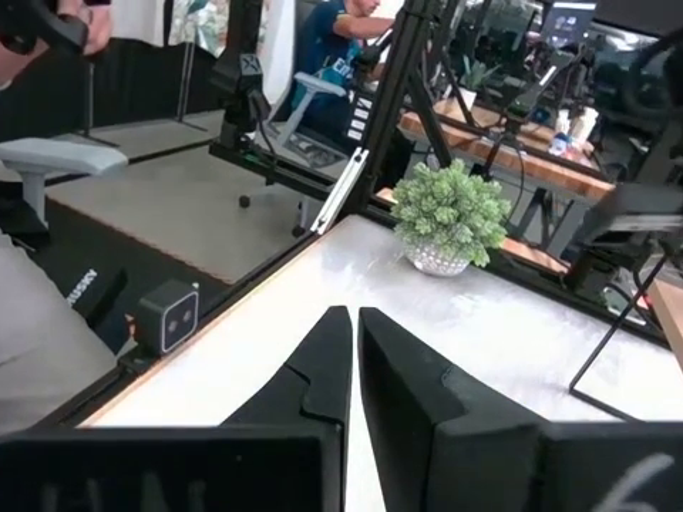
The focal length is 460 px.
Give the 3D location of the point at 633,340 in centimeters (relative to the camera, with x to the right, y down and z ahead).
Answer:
(39.5, 11.5, 63.8)

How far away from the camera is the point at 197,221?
2.492 meters

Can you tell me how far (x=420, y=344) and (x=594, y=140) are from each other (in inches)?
92.94

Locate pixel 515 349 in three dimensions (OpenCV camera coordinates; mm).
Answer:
(200, 107, 540)

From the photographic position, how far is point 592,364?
55.5cm

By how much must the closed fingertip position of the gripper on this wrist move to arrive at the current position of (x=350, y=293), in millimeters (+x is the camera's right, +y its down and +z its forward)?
(5, 26, 434)

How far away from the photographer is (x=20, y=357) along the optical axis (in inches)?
20.97

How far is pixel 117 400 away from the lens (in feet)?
1.069

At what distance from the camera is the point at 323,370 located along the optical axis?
0.239 feet

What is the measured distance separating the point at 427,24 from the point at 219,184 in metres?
2.564

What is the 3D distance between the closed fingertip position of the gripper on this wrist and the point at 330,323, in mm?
17

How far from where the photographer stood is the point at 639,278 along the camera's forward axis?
642mm

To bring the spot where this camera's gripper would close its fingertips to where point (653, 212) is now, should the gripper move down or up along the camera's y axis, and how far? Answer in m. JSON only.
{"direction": "up", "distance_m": 0.041}

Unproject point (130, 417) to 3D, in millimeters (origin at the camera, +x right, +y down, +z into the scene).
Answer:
(-150, 114, 317)

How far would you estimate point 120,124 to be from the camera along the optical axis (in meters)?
3.321

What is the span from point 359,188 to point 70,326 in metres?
0.462

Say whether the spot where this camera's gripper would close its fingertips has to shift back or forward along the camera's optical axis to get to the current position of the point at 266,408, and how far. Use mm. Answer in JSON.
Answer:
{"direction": "back", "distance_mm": 48}

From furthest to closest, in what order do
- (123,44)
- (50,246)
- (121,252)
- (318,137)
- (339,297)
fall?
1. (123,44)
2. (318,137)
3. (121,252)
4. (50,246)
5. (339,297)

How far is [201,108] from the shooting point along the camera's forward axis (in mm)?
3755

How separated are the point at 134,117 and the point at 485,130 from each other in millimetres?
2727

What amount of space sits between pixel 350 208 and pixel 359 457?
1.502 ft

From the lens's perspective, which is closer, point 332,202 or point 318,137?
point 332,202

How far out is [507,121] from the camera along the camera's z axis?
1.876 metres

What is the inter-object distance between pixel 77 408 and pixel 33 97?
307.6 centimetres

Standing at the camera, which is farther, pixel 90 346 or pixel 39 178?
pixel 39 178

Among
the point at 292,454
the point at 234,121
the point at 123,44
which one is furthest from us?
the point at 123,44

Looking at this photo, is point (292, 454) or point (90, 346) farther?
point (90, 346)
